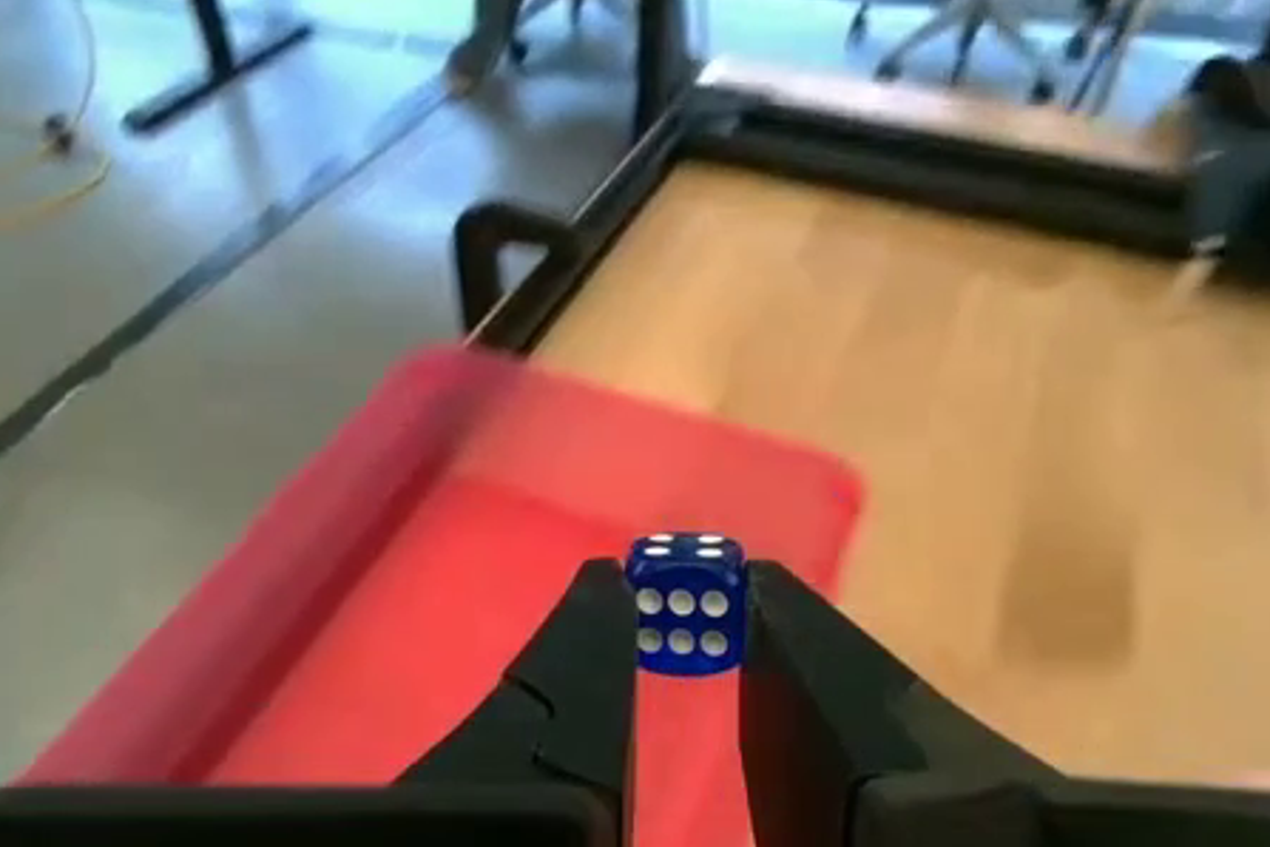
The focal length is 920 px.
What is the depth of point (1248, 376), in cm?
45.9
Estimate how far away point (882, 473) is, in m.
0.42
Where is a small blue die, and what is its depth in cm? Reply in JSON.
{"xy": [688, 567], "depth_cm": 10.8}
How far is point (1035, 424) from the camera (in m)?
0.45
